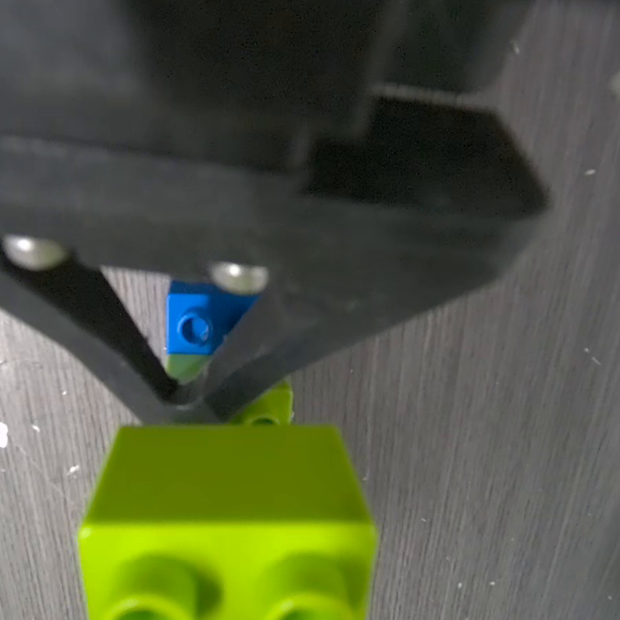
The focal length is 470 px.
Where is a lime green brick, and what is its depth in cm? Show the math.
Location: (229, 527)
Edge pixels: (84, 587), (369, 587)
Apparent size = 369 - 84 = 285 px
True size: about 3.5 cm
Distance = focal length * true size / apparent size = 470 * 3.5 / 285 = 5.8 cm
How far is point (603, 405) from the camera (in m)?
0.164
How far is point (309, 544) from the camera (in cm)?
5.5
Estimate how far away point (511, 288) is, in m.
0.146
